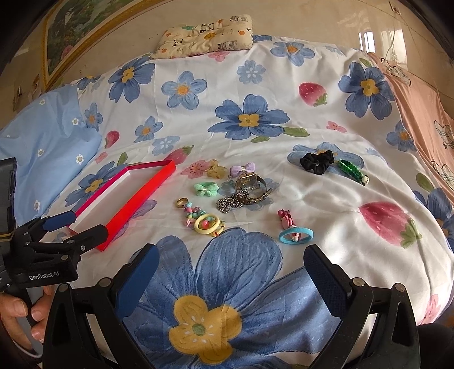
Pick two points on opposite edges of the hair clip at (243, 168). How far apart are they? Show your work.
Actual span ≈ 5.3 cm
Opposite edges: (230, 172), (255, 166)
Apparent span = √((255 − 230)² + (172 − 166)²) = 26 px
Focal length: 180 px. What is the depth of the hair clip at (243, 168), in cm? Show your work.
Distance from the camera = focal length × actual span ÷ apparent span = 180 × 5.3 ÷ 26 = 36.7 cm
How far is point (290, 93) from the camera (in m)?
0.560
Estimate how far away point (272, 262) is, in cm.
18.2
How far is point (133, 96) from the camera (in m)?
0.591
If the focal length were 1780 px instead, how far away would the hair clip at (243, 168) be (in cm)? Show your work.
Distance from the camera = focal length × actual span ÷ apparent span = 1780 × 5.3 ÷ 26 = 362.8 cm
